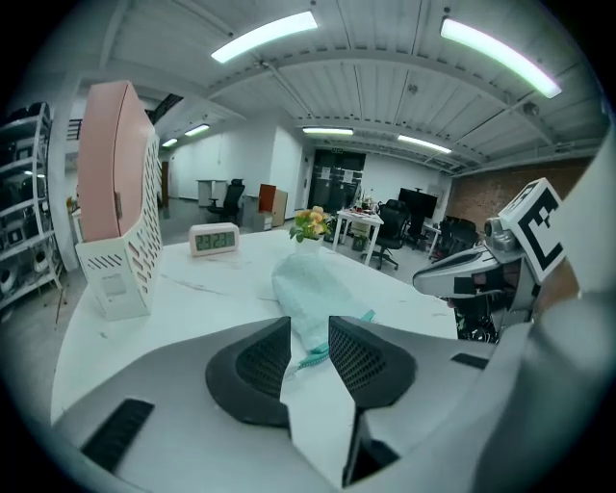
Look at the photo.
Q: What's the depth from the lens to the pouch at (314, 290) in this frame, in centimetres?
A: 24.8 cm.
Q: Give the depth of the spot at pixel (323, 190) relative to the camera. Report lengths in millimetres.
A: 4628 mm.
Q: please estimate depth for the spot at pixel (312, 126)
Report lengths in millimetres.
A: 2842 mm.
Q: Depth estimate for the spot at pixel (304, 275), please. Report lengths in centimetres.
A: 25.5 cm.
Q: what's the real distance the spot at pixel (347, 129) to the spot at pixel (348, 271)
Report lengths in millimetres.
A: 3401 mm.
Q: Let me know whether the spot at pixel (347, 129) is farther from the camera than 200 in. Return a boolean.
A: False
